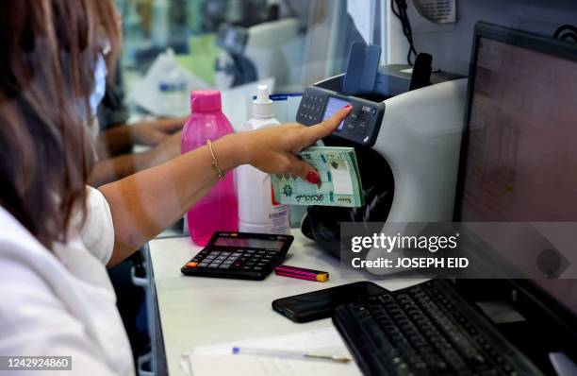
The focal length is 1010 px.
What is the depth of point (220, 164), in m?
1.478
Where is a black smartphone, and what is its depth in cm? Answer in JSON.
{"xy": [323, 300], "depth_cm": 136.6}
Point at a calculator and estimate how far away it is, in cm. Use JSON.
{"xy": [239, 256], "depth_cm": 150.1}
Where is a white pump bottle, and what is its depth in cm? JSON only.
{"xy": [260, 181], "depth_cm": 156.1}
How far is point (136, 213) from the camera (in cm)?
145.6
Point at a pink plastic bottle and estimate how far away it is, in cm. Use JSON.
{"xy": [224, 190], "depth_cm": 161.3}
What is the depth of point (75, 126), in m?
1.125
